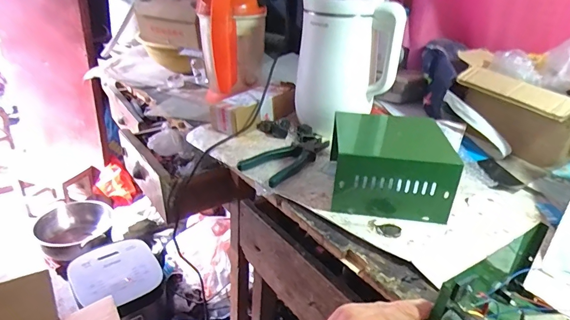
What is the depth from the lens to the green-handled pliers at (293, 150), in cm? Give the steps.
Edge pixels: (238, 170), (320, 138)
True size parallel to the image plane: about 16.2 cm
Apparent size = sqrt((320 - 238)^2 + (170 - 138)^2) = 88 px
Focal length: about 370 px
Depth = focal length * true size / apparent size = 370 * 16.2 / 88 = 68.1 cm
